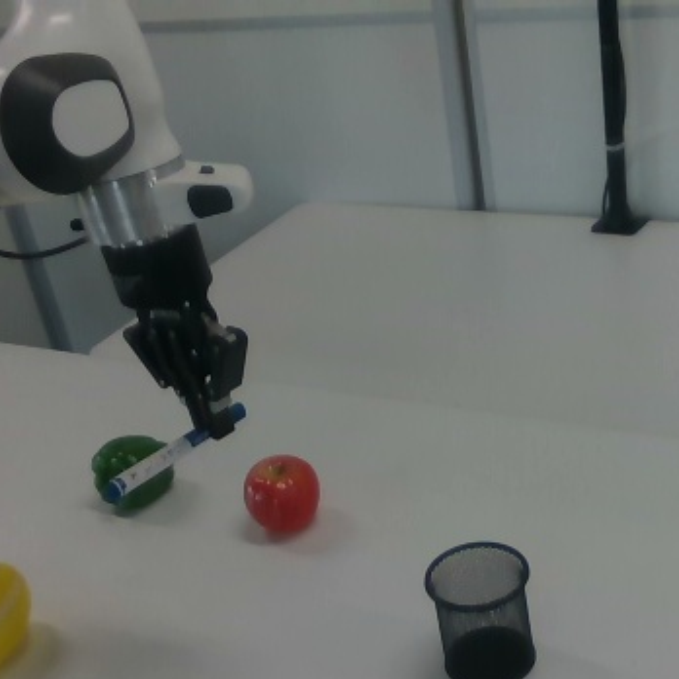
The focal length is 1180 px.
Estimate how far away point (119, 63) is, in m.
0.84
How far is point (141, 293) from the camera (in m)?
0.91
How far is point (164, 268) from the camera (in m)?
0.90
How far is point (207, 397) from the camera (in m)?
0.96
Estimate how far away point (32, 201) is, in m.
0.81
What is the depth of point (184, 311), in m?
0.93
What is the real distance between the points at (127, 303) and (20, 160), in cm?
17.3
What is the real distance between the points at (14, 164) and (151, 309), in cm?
17.4
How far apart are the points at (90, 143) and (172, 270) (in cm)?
13.4
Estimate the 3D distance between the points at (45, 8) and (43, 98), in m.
0.09
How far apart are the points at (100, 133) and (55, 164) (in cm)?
4.2
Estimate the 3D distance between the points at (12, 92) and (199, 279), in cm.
21.0
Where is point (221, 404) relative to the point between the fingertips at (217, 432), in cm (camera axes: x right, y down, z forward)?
0.8, -2.2, -2.3
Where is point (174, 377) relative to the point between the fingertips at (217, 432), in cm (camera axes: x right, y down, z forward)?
-3.1, -4.5, -2.4
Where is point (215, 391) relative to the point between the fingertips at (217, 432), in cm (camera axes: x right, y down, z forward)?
0.9, -3.1, -5.3
